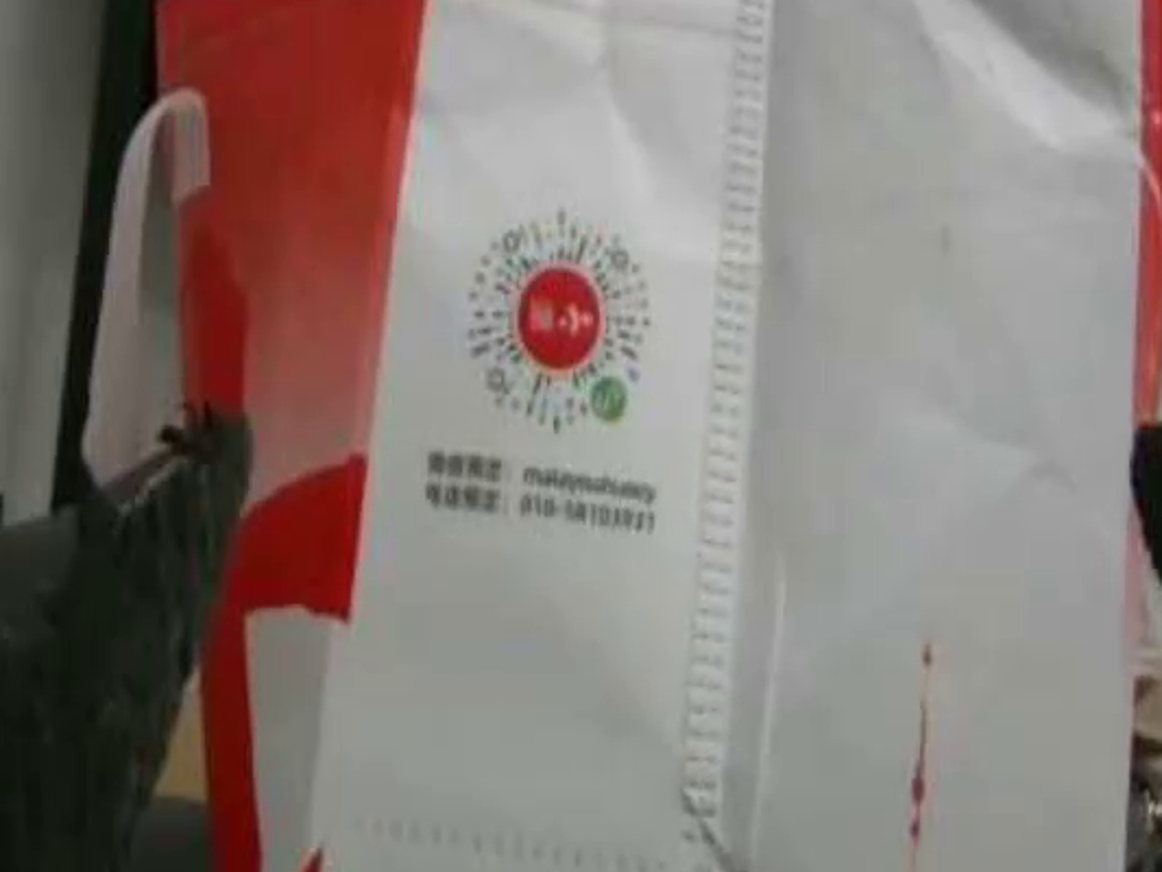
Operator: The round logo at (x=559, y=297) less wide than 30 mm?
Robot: no
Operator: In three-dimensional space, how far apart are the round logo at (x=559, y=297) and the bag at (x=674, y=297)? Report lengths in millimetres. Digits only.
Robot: 30
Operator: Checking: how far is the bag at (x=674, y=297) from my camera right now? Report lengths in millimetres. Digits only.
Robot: 278
